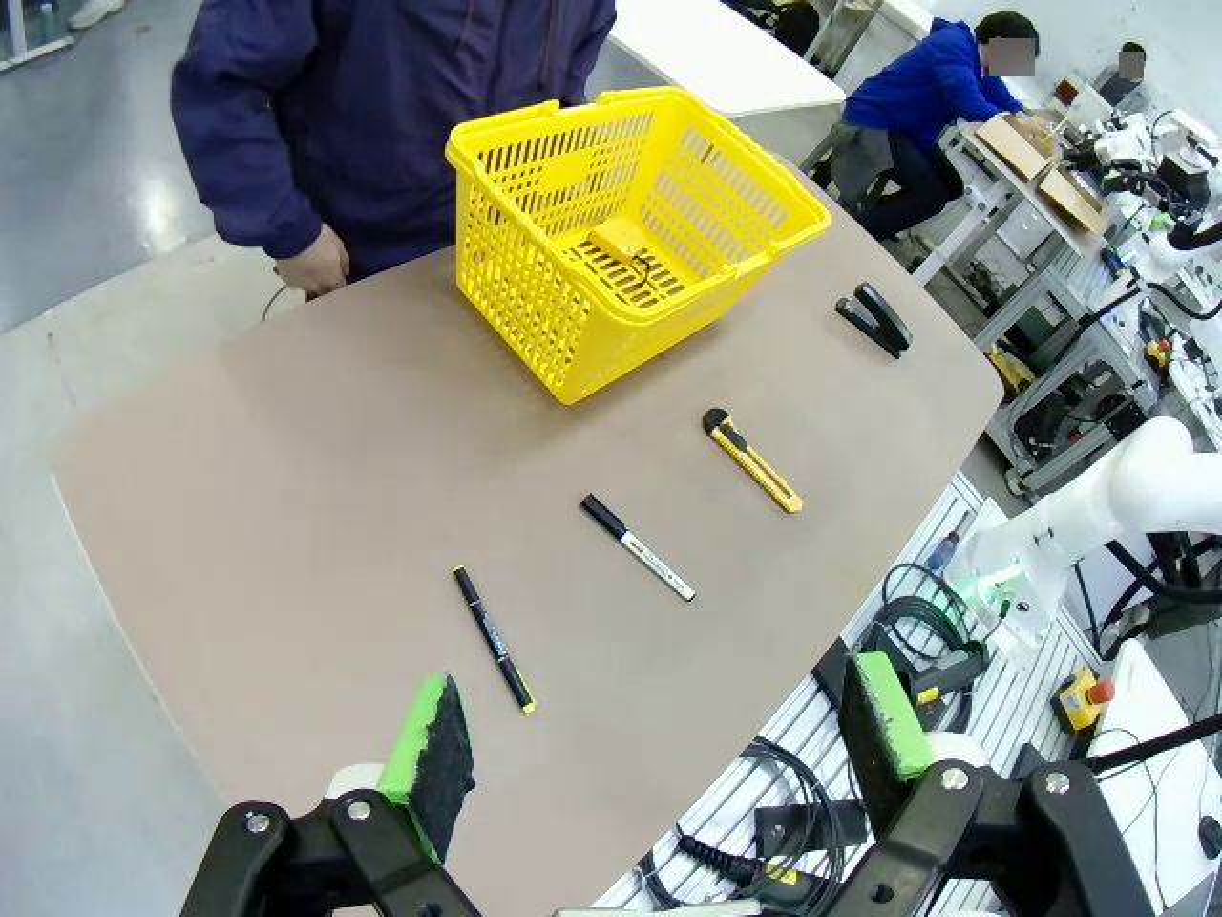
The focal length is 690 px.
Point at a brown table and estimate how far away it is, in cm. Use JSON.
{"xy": [287, 516], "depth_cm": 53.1}
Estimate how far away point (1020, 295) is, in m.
2.05
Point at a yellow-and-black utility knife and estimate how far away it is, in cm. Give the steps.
Pixel: (751, 459)
Edge pixels: (707, 411), (794, 512)
Span in the image = √((794 - 707)² + (512 - 411)²) = 133 px
Actual span ≈ 14.5 cm
Distance from the camera = focal length × actual span / span in the image = 690 × 14.5 / 133 = 75.2 cm
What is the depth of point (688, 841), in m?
0.68
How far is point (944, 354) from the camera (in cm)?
100.8
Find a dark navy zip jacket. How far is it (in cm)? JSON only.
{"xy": [382, 96], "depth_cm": 61.5}
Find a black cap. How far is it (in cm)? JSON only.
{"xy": [604, 514], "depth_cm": 63.8}
